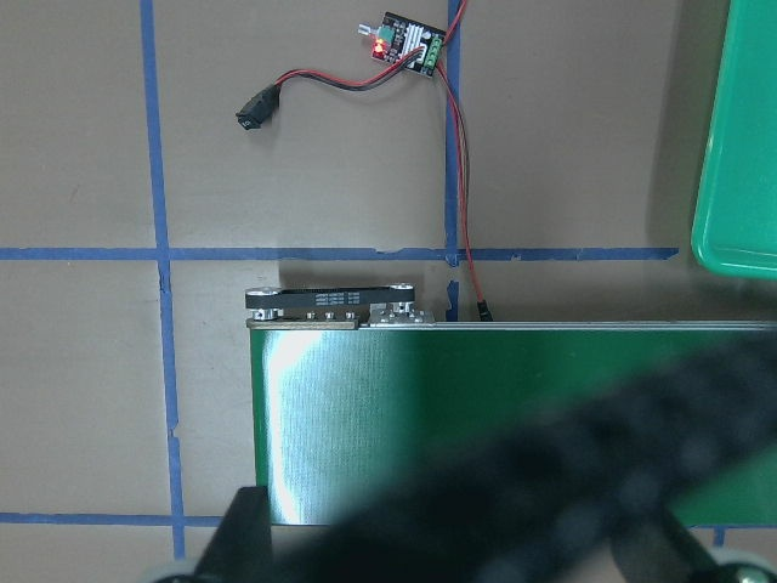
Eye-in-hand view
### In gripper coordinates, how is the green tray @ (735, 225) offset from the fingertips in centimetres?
Right by 26.2 cm, up by 7.9 cm and forward by 30.7 cm

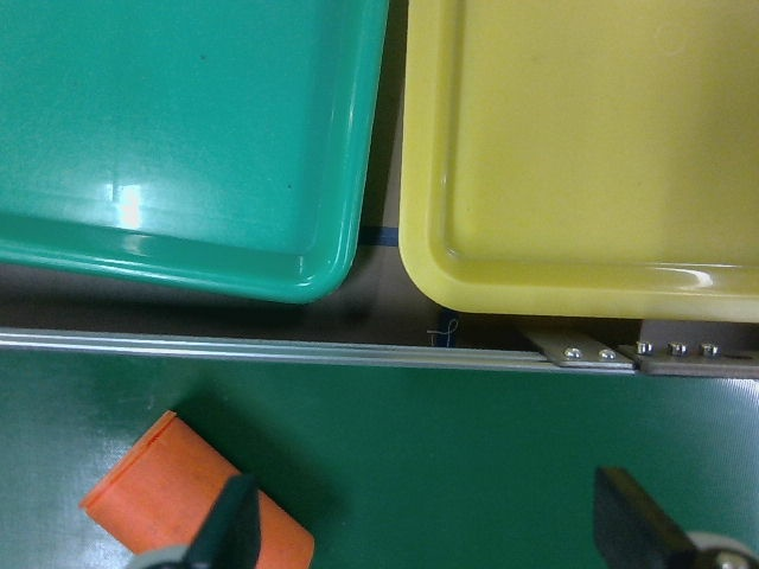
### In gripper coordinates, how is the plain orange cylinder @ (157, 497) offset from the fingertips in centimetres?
Left by 9.5 cm, down by 2.6 cm and forward by 4.1 cm

